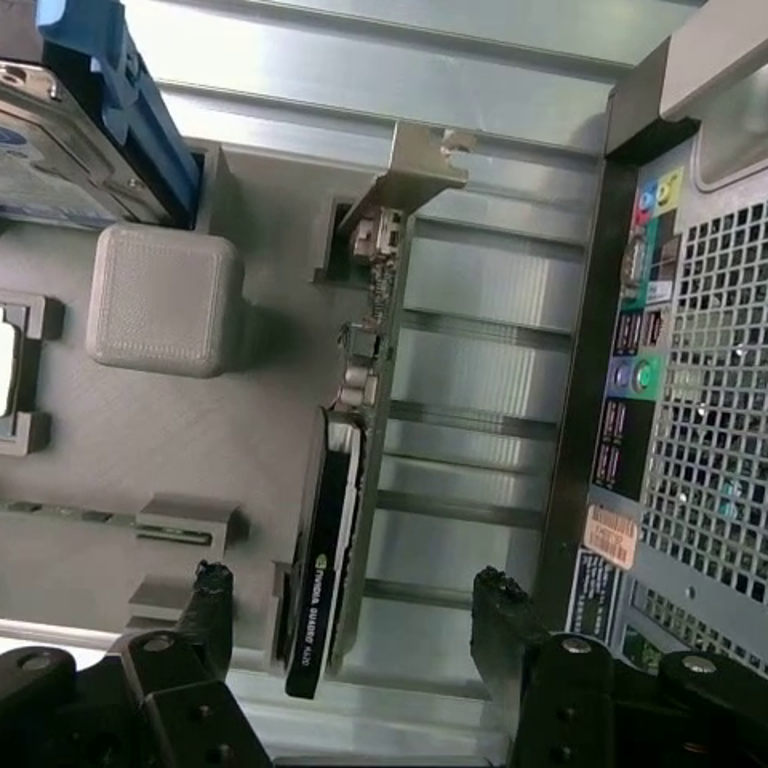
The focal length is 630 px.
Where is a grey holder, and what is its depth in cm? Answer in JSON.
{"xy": [164, 308], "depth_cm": 12.6}
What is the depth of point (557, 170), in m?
0.27
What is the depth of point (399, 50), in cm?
27.0
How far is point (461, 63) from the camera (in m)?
0.27
